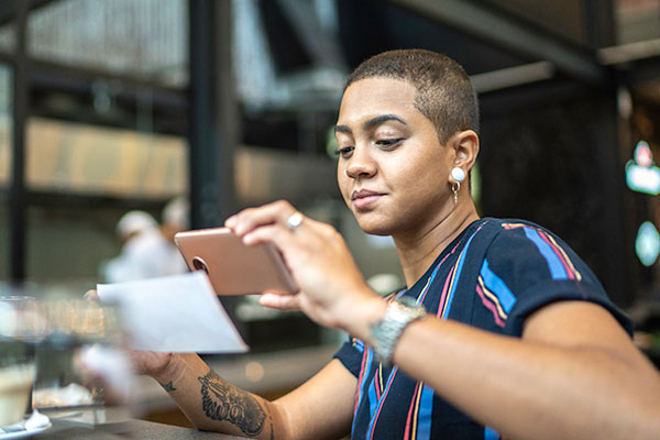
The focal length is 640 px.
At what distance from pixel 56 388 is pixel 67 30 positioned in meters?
3.89

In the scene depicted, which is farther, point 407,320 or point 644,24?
point 644,24

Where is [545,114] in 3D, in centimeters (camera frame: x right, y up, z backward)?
(160, 78, -476)

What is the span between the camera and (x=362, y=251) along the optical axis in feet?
21.4

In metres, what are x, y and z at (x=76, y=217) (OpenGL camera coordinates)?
(-1.90, 0.02, -4.79)

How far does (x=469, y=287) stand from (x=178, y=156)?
15.6 ft

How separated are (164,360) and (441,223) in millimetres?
521

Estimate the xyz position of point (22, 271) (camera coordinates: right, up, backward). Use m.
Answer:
(-1.55, -0.26, -3.21)

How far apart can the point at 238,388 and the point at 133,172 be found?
4.23m

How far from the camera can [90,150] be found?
16.1 ft

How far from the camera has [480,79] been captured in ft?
15.6

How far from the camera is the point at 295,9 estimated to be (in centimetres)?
518

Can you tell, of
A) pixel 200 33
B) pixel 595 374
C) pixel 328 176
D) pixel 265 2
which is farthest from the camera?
pixel 328 176

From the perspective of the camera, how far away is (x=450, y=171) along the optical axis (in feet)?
3.52

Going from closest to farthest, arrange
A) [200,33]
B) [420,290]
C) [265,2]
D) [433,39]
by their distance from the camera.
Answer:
[420,290], [200,33], [433,39], [265,2]

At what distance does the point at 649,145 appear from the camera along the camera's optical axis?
5102 mm

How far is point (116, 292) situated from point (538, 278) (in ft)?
1.66

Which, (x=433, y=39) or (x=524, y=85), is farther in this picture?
(x=524, y=85)

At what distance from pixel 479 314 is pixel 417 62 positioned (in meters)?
0.46

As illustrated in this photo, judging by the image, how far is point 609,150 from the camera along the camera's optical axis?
463 centimetres

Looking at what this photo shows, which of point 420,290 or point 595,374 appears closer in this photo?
point 595,374

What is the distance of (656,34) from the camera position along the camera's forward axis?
4375mm

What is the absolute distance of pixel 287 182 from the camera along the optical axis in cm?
639
